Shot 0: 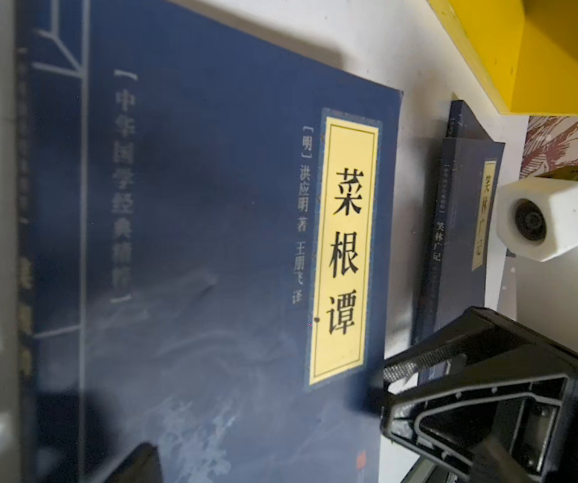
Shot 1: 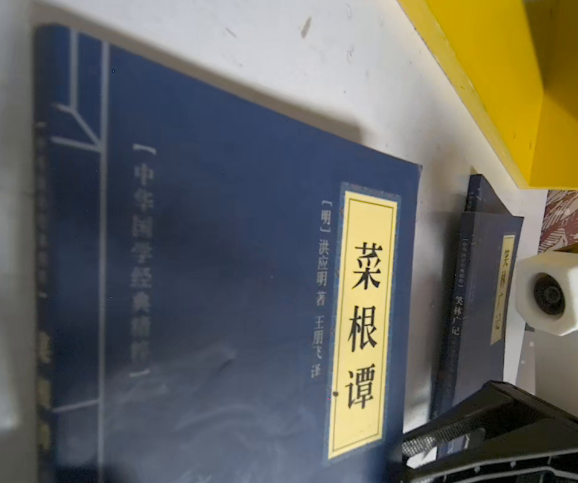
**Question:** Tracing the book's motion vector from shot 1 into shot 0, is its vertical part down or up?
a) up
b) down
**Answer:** a) up

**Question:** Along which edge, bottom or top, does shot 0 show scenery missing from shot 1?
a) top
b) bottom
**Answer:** b) bottom

